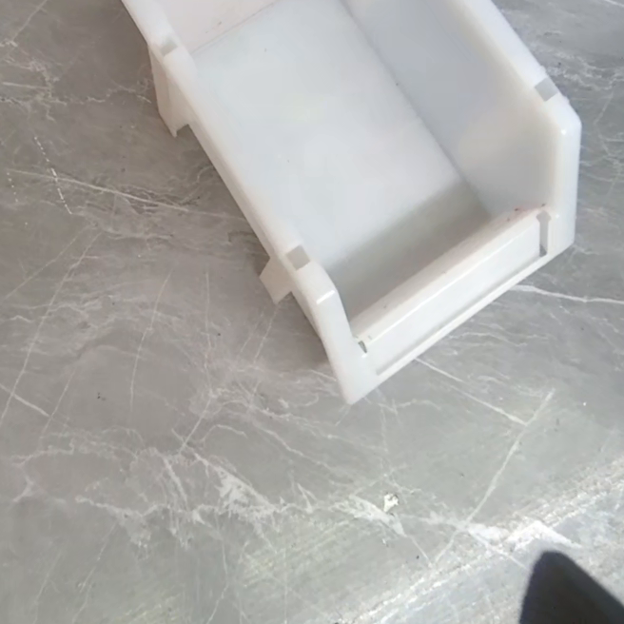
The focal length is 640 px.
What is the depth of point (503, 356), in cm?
29.7
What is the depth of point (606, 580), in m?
0.279
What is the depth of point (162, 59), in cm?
24.1
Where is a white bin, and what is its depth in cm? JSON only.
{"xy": [386, 128], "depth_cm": 31.7}
